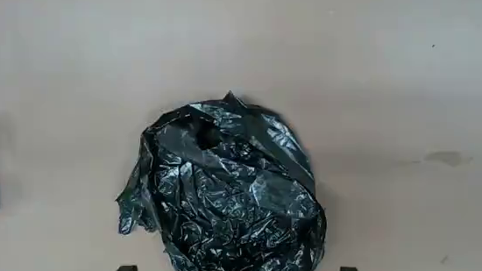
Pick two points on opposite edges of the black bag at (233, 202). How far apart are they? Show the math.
Real span ≈ 36.9 cm
Edges: (146, 130), (314, 268)
Span in pixels = √((314 − 146)² + (268 − 130)²) = 217 px
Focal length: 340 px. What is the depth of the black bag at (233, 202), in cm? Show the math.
Distance from the camera = focal length × real span ÷ span in pixels = 340 × 36.9 ÷ 217 = 57.8 cm
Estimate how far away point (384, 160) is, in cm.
59.5
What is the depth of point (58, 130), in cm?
57.4
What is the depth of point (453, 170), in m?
0.601
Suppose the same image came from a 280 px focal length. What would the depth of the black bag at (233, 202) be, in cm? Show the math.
Distance from the camera = focal length × real span ÷ span in pixels = 280 × 36.9 ÷ 217 = 47.6 cm
